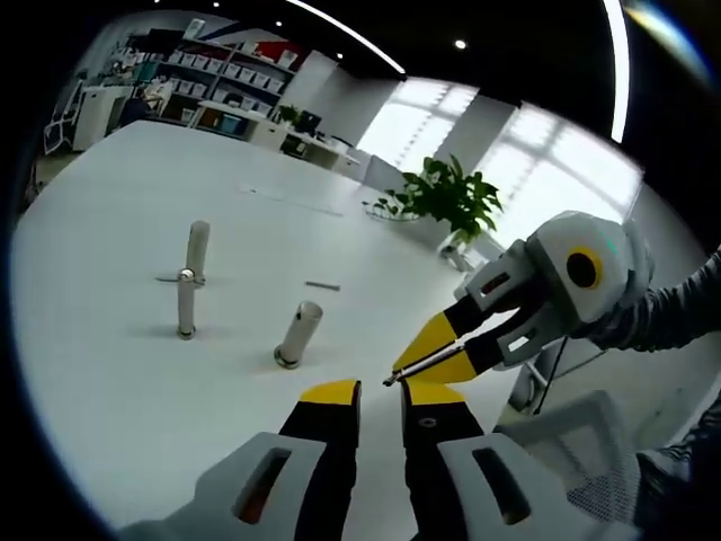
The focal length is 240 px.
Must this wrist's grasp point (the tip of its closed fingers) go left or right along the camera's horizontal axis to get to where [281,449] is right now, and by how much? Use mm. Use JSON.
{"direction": "left", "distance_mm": 30}

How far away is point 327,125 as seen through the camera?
15.252 feet

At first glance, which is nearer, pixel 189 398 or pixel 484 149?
pixel 189 398

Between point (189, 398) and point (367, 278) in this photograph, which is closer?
point (189, 398)

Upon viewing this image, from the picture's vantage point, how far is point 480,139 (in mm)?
2373

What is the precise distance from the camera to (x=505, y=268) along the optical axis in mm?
152

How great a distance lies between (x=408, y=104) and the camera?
3331 millimetres

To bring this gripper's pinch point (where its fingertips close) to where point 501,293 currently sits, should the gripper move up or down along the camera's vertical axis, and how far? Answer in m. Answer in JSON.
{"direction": "up", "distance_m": 0.047}

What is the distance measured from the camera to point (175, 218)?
236mm

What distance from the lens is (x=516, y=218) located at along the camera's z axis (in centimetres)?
220.9

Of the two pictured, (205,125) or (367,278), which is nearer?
(367,278)

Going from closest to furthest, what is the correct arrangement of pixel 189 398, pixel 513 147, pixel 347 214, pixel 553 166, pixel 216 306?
pixel 189 398
pixel 216 306
pixel 347 214
pixel 553 166
pixel 513 147

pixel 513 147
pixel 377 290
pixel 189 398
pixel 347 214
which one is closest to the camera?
pixel 189 398

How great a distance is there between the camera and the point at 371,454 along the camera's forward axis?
158 mm

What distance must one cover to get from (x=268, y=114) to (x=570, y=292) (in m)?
5.295

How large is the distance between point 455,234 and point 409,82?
418.1 centimetres

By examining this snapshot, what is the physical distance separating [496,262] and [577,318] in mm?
74

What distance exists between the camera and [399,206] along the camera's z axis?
84.0cm

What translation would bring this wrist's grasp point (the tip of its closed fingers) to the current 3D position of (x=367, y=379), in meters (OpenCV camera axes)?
(-0.011, 0.048, 0.115)

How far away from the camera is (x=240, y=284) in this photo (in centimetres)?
23.3

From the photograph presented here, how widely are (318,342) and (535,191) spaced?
2756mm

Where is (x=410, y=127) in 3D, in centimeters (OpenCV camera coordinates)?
(56.5, -238.6, 327.6)

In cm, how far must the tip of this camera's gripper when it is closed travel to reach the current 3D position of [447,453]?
6.8

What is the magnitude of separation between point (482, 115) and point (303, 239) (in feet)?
10.427

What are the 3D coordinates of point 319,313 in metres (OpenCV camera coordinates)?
(-0.043, 0.028, 0.176)

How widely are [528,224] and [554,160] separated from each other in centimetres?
88.1

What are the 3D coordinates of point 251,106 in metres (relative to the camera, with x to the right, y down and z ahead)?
(-2.395, -3.291, 3.284)
